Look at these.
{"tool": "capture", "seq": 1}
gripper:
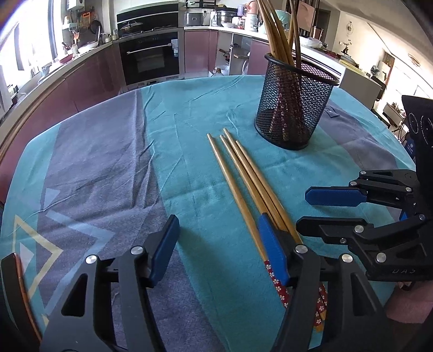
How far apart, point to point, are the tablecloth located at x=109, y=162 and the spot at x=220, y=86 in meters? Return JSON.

{"answer_m": 0.23}

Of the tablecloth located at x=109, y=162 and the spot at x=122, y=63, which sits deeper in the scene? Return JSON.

{"answer": "spot at x=122, y=63"}

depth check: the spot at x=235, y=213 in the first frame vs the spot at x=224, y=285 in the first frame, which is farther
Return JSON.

{"answer": "spot at x=235, y=213 in the first frame"}

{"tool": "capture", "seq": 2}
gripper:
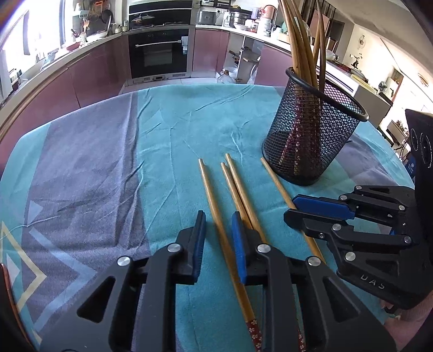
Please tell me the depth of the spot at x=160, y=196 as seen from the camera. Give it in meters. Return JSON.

{"answer_m": 0.13}

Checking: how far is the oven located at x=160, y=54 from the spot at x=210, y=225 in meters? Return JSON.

{"answer_m": 2.24}

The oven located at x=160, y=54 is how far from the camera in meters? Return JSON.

{"answer_m": 1.58}

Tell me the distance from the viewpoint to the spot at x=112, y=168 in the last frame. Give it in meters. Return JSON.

{"answer_m": 0.14}

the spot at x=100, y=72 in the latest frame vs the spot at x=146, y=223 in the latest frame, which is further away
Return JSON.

{"answer": "spot at x=100, y=72 in the latest frame"}

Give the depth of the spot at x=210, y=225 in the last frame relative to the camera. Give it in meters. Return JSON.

{"answer_m": 0.13}

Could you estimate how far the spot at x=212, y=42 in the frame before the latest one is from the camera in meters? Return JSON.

{"answer_m": 1.62}

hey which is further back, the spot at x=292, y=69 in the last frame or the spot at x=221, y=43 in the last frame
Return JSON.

{"answer": "spot at x=221, y=43 in the last frame"}

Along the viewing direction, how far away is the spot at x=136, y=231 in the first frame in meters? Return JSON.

{"answer_m": 0.12}

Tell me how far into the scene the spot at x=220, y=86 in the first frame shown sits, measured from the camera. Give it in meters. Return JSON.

{"answer_m": 0.28}

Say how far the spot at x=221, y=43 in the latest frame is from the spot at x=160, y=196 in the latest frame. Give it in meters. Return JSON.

{"answer_m": 2.26}

